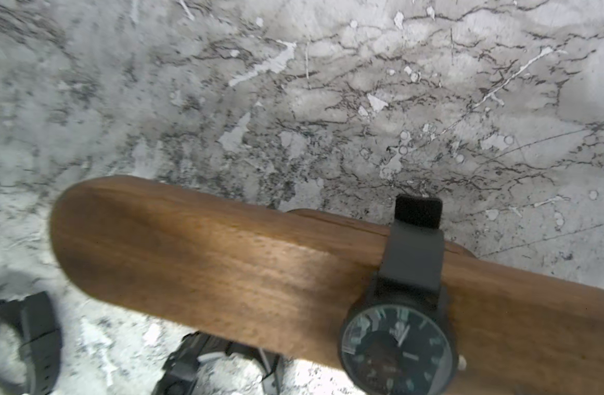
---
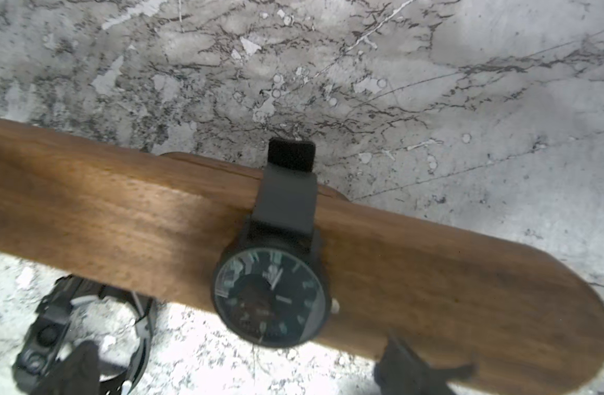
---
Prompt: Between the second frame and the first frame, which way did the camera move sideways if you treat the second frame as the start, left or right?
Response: left

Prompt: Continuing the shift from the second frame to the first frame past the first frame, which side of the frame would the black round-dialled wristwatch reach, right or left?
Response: right

